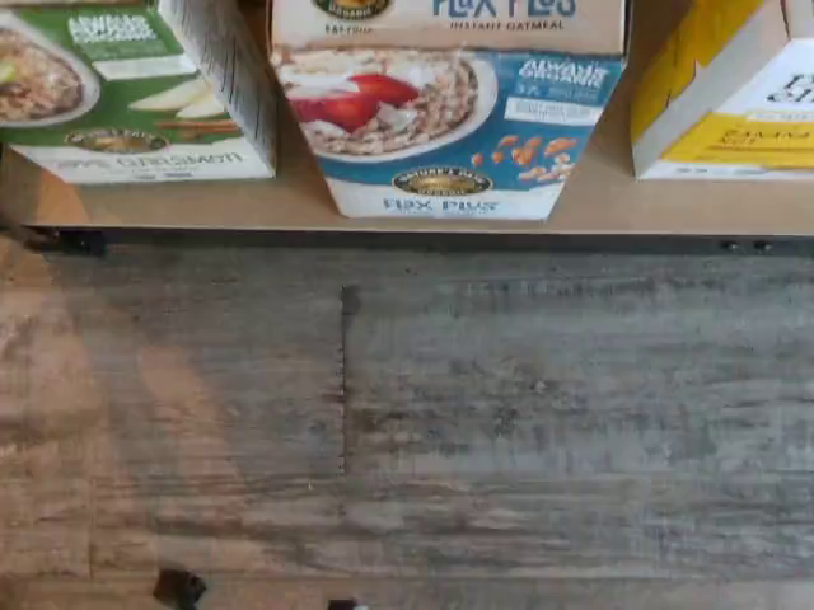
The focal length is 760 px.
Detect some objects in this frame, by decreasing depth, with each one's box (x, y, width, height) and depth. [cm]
green oatmeal box: [0, 0, 276, 184]; 32.7 cm
yellow white box: [631, 0, 183, 180]; 31.8 cm
blue oatmeal box: [272, 0, 352, 220]; 31.0 cm

